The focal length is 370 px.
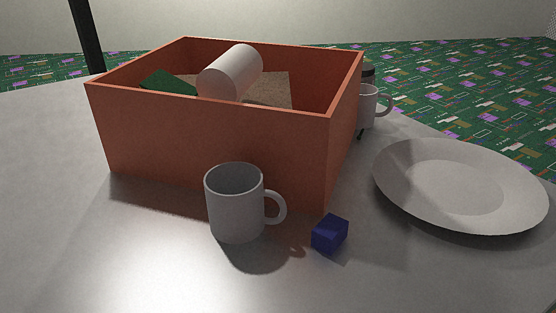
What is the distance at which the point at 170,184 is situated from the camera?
0.648 m

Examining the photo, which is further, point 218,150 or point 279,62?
point 279,62

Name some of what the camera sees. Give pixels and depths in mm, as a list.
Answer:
- block (329, 233): 499 mm
- plate (460, 186): 626 mm
- mug (239, 209): 494 mm

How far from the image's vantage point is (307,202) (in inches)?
22.29

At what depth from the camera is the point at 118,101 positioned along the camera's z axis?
58.8cm

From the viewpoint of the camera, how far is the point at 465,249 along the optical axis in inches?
20.20

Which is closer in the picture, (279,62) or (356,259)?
(356,259)

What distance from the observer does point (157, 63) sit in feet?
2.454

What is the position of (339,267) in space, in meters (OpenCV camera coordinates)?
(0.081, 0.146, 0.489)

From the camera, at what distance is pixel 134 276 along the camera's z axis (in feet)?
1.577

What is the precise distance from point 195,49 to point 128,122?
0.971 ft

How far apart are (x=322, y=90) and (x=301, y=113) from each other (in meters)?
0.305

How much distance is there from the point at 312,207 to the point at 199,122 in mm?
213

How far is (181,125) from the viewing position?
57.1 cm

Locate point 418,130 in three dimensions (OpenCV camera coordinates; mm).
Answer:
(302, -57, 801)

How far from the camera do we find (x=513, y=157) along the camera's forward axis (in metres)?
1.805

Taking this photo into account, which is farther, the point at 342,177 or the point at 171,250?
the point at 342,177

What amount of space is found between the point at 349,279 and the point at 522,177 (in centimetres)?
37.7
